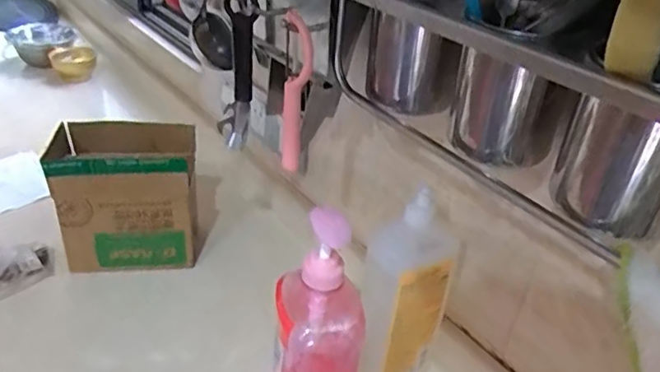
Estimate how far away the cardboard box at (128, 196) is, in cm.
75.2
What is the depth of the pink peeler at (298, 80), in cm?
53.1
